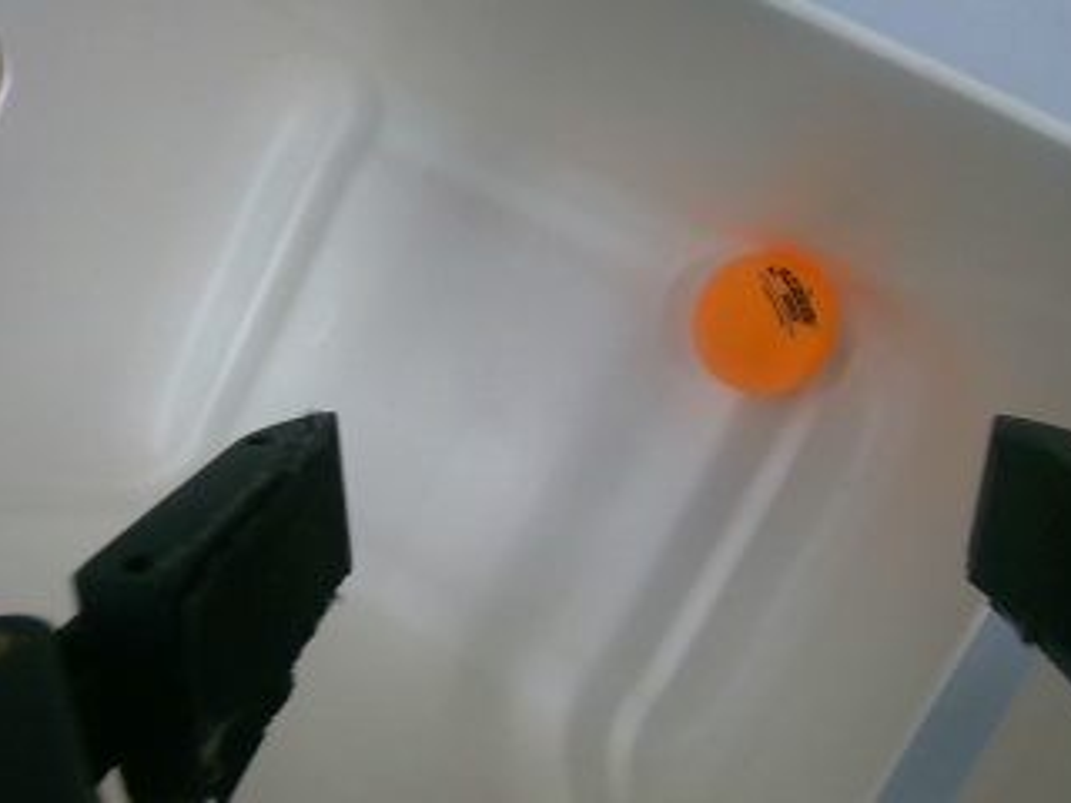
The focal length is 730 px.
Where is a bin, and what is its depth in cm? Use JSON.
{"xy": [440, 386], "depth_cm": 24.9}
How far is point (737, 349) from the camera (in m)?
0.228
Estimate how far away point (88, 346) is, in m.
0.227
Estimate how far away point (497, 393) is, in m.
0.246
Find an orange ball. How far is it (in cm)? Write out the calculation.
Position in the image: (764, 319)
Edges: (766, 249), (766, 396)
Size in pixels = 396 − 249 = 147 px
Real size ≈ 4.5 cm
Depth = focal length × real size / size in pixels = 730 × 4.5 / 147 = 22.3 cm
